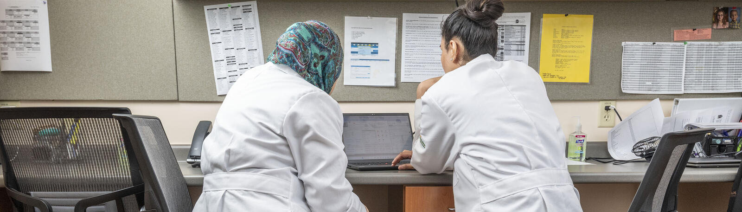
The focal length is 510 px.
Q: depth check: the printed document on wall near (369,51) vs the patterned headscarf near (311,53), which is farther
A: The printed document on wall.
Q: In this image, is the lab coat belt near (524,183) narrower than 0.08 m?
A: Yep.
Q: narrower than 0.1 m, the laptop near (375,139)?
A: Nope.
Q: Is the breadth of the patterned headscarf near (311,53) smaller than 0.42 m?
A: Yep.
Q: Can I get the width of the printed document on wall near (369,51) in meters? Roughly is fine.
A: 0.2 m.
